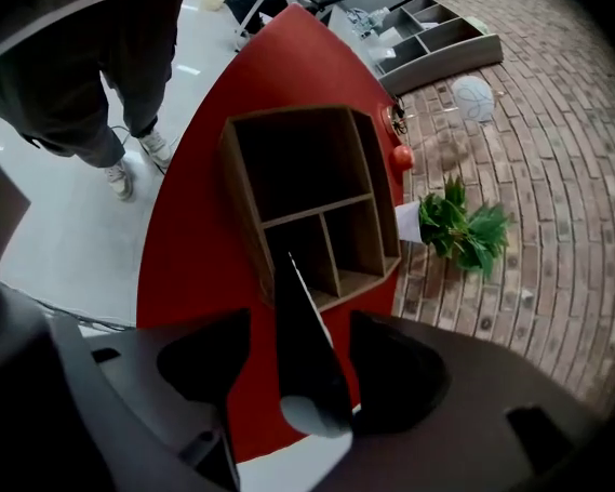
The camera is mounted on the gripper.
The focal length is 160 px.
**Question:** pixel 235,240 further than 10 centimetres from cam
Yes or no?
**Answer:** Yes.

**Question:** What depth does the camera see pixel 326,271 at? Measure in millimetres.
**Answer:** 176 millimetres.

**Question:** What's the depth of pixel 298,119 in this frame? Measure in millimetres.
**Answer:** 144 millimetres.

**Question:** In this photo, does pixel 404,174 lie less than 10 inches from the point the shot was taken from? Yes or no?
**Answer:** No.

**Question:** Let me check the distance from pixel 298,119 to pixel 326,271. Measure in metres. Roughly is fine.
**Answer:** 0.17 metres.

